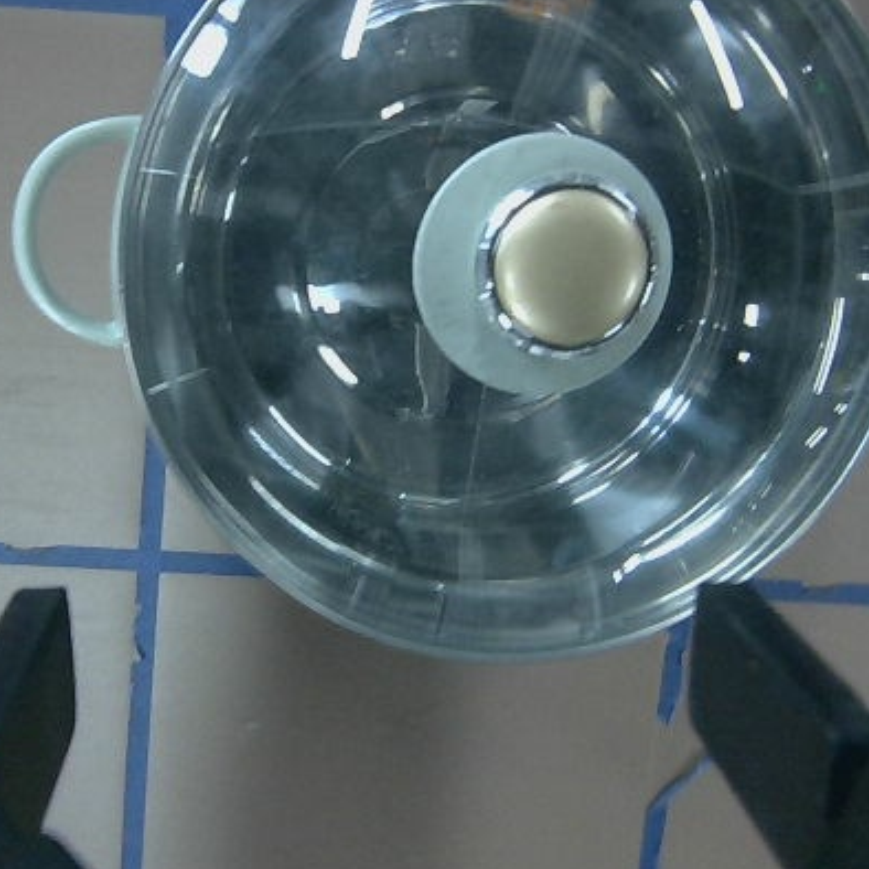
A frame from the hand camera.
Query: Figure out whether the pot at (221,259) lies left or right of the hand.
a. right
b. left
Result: b
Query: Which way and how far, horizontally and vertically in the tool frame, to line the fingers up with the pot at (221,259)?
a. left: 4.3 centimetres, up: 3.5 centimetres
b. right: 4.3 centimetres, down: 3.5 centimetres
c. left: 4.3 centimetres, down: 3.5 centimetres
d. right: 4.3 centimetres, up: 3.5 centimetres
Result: a
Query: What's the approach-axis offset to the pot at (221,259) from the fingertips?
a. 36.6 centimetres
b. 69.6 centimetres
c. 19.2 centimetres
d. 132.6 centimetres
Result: c
